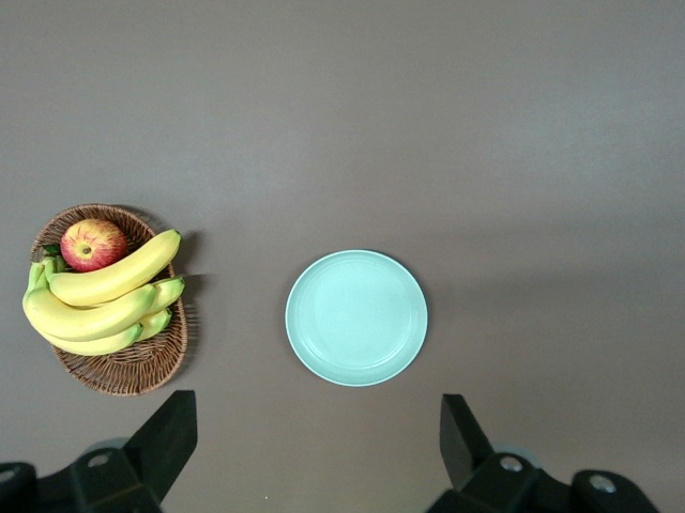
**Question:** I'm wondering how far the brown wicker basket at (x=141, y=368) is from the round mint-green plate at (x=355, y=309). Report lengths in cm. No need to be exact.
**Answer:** The distance is about 33 centimeters.

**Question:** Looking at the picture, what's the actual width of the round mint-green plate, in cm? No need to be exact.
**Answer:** It's about 20 centimeters across.

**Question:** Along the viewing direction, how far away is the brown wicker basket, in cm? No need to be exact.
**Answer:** 62 centimeters or so.

